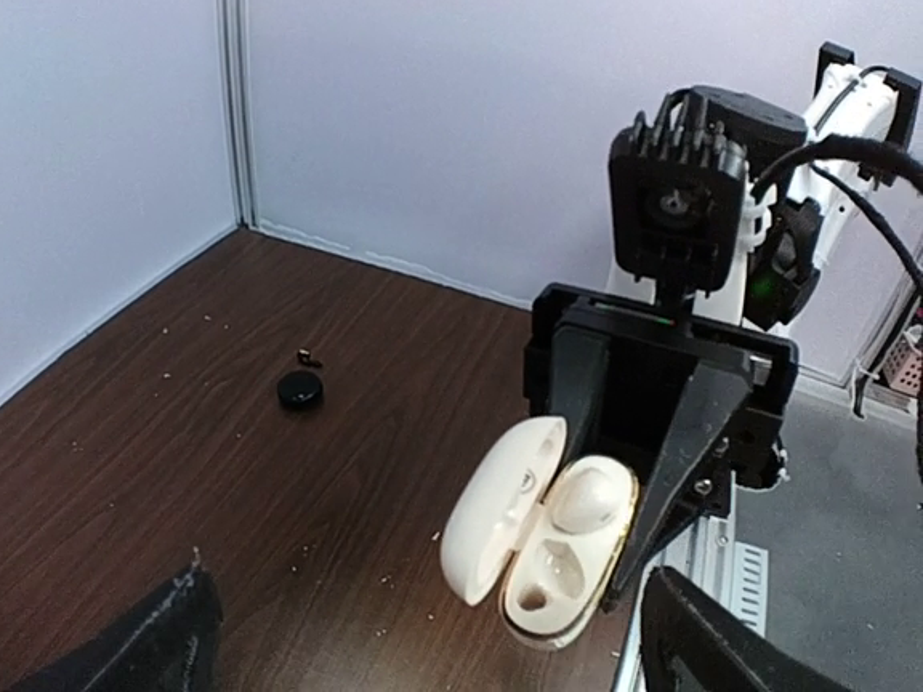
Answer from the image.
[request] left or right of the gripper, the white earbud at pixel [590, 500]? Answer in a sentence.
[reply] Relative to the gripper, the white earbud at pixel [590, 500] is on the right.
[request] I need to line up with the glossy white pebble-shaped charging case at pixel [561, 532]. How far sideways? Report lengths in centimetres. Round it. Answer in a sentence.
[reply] The horizontal offset in the image from the tool tip to the glossy white pebble-shaped charging case at pixel [561, 532] is 3 centimetres right.
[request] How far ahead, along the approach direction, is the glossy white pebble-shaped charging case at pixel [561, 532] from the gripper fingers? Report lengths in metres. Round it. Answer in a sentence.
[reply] The fingertips would come level with the glossy white pebble-shaped charging case at pixel [561, 532] after a forward move of 0.03 metres.
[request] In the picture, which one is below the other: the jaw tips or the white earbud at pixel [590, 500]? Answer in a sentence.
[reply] The jaw tips appear below the white earbud at pixel [590, 500] in the picture.
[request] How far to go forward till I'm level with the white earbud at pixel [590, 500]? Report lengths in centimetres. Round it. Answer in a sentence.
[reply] Along the tool axis, the white earbud at pixel [590, 500] sits beyond the tool tip by 3 centimetres.
